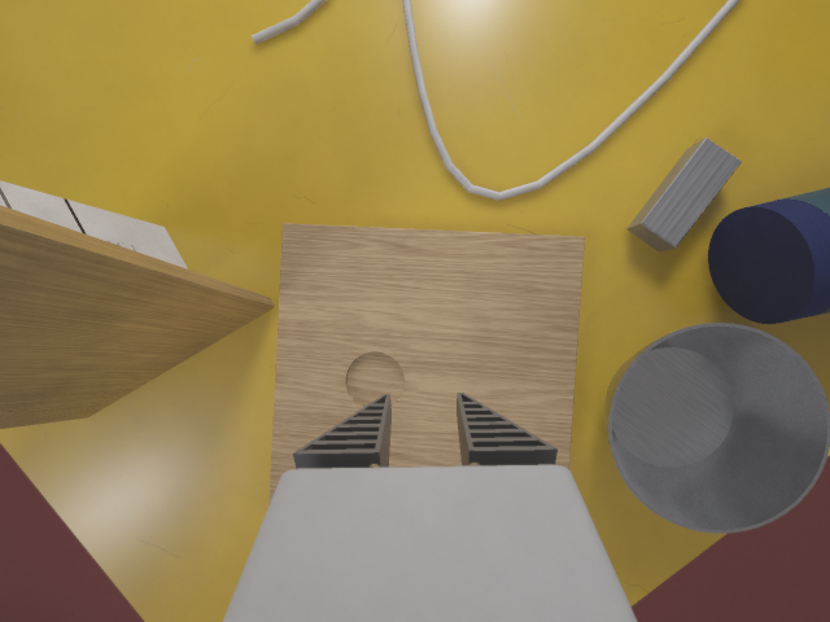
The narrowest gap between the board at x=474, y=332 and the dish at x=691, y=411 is 1.6 cm.
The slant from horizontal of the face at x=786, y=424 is 69°.
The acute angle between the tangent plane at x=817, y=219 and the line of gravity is 57°.
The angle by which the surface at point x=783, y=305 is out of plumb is 0°.
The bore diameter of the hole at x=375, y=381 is 3.6 cm.
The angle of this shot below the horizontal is 86°.
